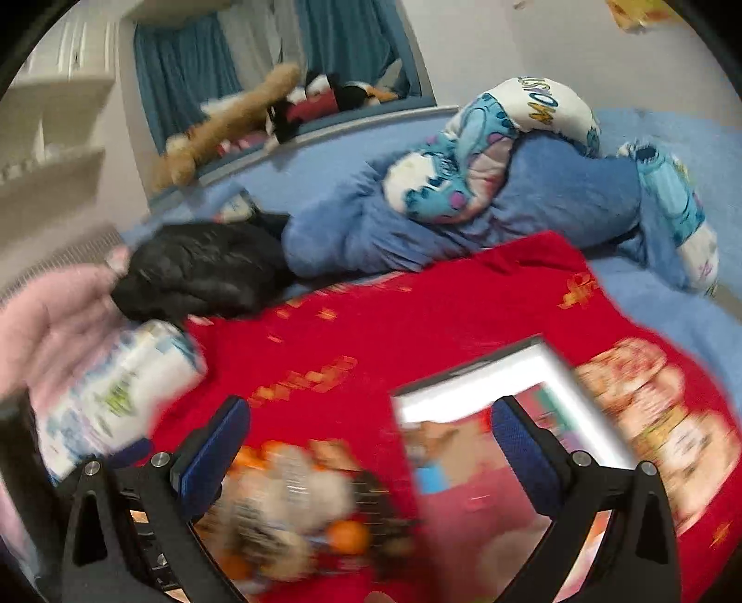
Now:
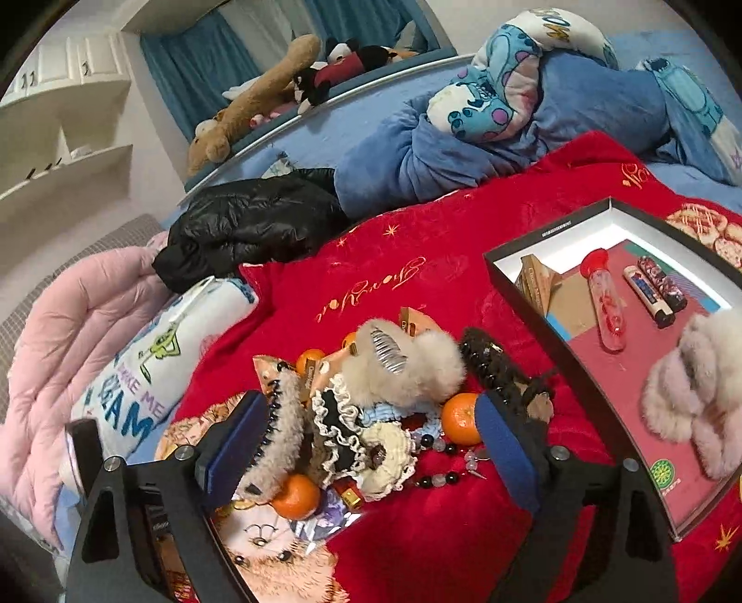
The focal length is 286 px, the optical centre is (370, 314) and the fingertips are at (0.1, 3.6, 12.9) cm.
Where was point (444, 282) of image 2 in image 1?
[360, 397]
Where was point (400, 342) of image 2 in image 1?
[306, 478]
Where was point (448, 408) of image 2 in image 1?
[339, 528]
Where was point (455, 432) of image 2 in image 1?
[340, 548]
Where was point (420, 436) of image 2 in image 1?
[317, 544]
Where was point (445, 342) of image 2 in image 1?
[340, 485]
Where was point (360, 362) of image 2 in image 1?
[276, 490]
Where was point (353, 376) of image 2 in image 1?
[270, 500]
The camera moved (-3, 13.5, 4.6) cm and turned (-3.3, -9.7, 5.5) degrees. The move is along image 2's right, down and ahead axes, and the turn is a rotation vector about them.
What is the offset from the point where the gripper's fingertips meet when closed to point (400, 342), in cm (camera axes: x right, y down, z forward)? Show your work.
In image 1: (306, 478)
Lens distortion: too large to triangulate
Depth by eye ≈ 22.4 cm
Right of the camera = (x - centre x) · depth / focal length = (400 - 370) · 22.4 / 286 = 2.3 cm
Down from the camera = (y - centre y) · depth / focal length = (342 - 314) · 22.4 / 286 = 2.2 cm
Offset = (right, down, depth) - fingertips = (2.3, 2.2, 22.4) - (0.1, 3.6, 12.9) = (2.2, -1.4, 9.5) cm
Would closing now pinch that exact spot? no
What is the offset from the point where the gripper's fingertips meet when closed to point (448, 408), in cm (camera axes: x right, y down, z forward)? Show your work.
In image 1: (339, 528)
Lens distortion: too large to triangulate
Depth by eye ≈ 18.8 cm
Right of the camera ≈ 5.5 cm
Down from the camera ≈ 6.6 cm
Offset = (right, down, depth) - fingertips = (5.5, 6.6, 18.8) - (0.1, 3.6, 12.9) = (5.4, 3.0, 5.9) cm
Would closing now pinch that exact spot? no
